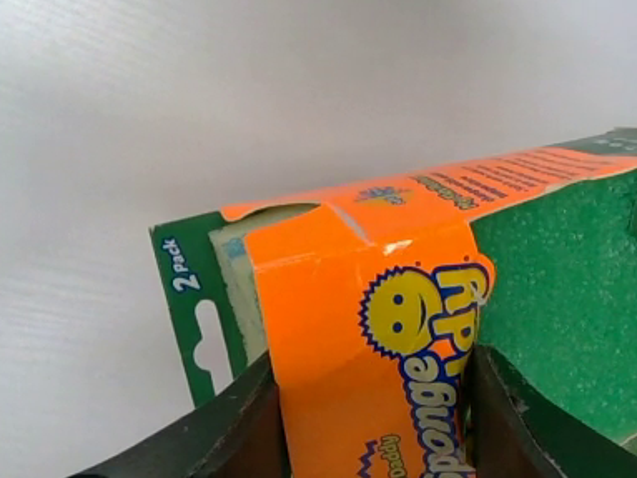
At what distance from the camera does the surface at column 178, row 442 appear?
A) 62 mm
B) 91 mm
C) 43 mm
B)
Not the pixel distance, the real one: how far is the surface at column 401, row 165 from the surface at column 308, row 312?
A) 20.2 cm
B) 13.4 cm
A)
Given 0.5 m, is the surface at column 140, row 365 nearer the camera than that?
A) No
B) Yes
B)
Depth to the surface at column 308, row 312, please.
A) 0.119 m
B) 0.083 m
A)
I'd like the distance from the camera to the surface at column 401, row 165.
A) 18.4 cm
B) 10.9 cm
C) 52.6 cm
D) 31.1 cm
D)
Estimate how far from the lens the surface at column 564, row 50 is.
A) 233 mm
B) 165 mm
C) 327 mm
C)
